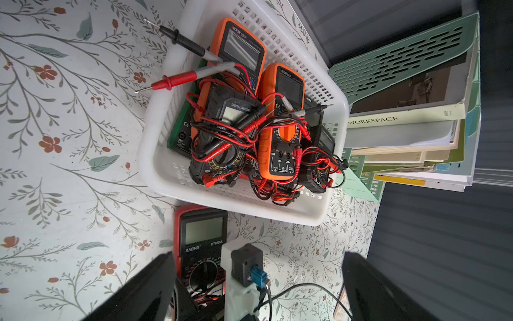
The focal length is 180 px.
TCP lateral offset to the white perforated plastic basket @ (241, 206)	left 1.9 cm
the white perforated plastic basket @ (241, 206) depth along approach from the fingertips	12.7 cm
